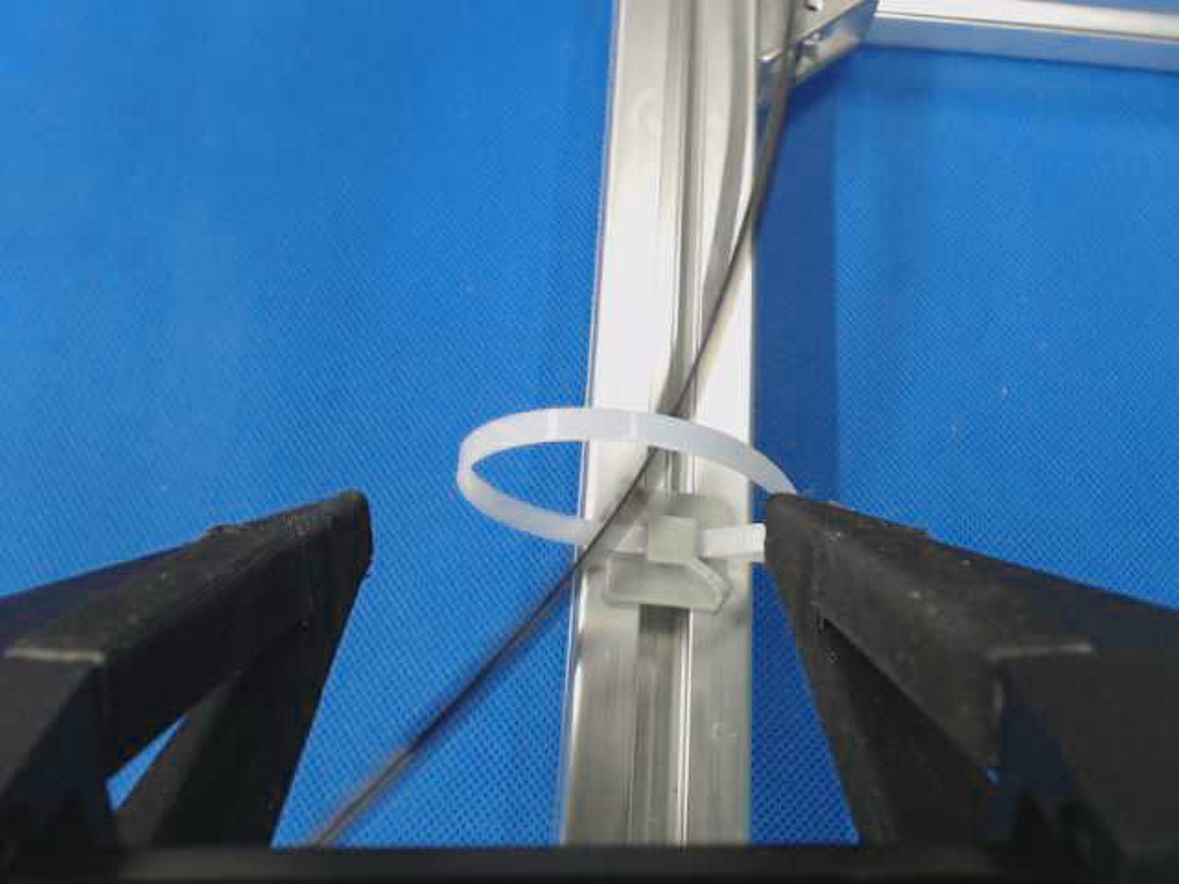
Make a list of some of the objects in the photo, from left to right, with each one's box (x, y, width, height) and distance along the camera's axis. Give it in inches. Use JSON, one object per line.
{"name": "aluminum profile rail", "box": [562, 0, 197, 843], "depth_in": 7.5}
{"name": "white plastic clip", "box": [604, 492, 129, 119], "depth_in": 7.6}

